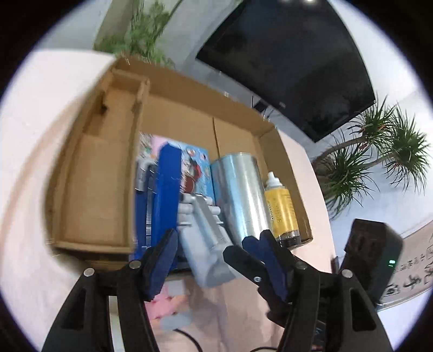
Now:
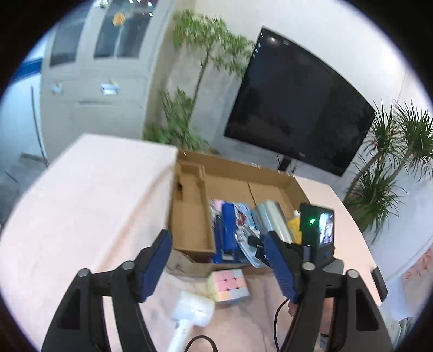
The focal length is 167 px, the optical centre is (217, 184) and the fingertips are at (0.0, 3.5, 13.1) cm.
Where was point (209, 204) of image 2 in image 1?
[140, 142]
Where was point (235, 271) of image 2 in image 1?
[171, 285]
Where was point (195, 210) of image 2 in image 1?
[115, 153]
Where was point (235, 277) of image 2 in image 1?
[171, 296]
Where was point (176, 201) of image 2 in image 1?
[85, 134]
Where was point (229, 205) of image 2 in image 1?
[173, 148]
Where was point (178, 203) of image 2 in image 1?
[88, 138]
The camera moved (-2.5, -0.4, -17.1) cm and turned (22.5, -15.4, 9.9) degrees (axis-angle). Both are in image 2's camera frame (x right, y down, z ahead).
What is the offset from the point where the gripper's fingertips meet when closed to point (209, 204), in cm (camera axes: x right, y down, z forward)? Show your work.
Same point in image 1: (140, 142)
Lens distortion: too large to triangulate
Estimated depth ≈ 36.9 cm
Right of the camera = (x - centre x) · depth / focal length = (209 - 217) · 36.9 / 167 = -1.8 cm
Down from the camera = (y - centre y) · depth / focal length = (204 - 184) · 36.9 / 167 = 4.4 cm
From the fingertips = (right, down, depth) - fingertips = (-1.8, 4.4, 36.9) - (0.0, 3.5, 13.1) = (-1.8, 0.9, 23.8) cm
Between the fingers? no
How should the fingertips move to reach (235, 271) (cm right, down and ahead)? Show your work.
Same point in image 1: (171, 285)
Lens distortion: noticeable, but triangulation still works here
Corrected for the turn = (171, 285) rotated by (-22.5, 15.4, -9.9) degrees = (240, 411)
Shift in y = 411 - 271 = 140 px
Pixels from centre = 411 - 184 = 227 px
Depth = (focal length · move down - pixels from centre · move ahead) / shift = (167 · (-0.4) - 227 · (-17.1)) / 140 = (-66.8 - (-3881.7)) / 140 = 3814.9 / 140 = 27.2 cm
Right of the camera ≈ 3.3 cm
Down from the camera ≈ 15.8 cm
From the fingertips = (right, down, depth) - fingertips = (3.3, 15.8, 27.2) - (0.0, 3.5, 13.1) = (3.3, 12.3, 14.1) cm
Between the fingers? no
